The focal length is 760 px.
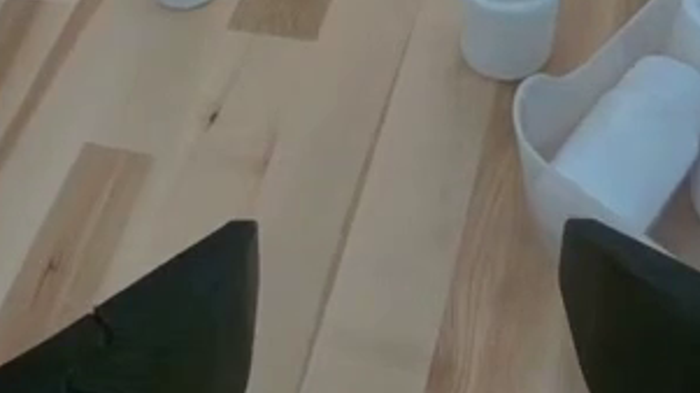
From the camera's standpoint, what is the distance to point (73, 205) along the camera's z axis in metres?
0.332

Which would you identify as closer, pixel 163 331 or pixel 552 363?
pixel 163 331

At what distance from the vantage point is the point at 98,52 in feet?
1.209

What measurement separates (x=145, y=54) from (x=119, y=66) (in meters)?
0.014

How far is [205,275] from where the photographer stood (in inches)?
3.37

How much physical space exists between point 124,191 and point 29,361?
275mm

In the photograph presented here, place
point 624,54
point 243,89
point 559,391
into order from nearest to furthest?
point 559,391 < point 624,54 < point 243,89

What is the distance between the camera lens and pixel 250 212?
31.9 centimetres

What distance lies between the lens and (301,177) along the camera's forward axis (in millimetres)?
323

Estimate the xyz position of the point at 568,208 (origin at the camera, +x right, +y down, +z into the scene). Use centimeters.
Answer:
(7.1, 0.3, 24.7)

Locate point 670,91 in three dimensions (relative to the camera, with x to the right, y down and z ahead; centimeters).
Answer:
(11.5, -3.8, 26.9)

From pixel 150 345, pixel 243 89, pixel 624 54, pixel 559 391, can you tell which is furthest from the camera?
pixel 243 89

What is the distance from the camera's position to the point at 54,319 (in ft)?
1.019

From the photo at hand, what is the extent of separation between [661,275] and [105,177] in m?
0.289

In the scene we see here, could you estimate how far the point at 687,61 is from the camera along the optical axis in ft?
0.907

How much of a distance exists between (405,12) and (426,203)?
9.9cm

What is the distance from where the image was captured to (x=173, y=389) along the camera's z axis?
7.2 cm

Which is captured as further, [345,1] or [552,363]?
[345,1]

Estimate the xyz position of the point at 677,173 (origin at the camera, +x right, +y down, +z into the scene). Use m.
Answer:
(0.115, -0.008, 0.265)

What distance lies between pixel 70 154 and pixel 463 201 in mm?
179

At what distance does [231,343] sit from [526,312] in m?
0.211

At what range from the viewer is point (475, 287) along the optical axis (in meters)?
0.292

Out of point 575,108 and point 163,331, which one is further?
point 575,108
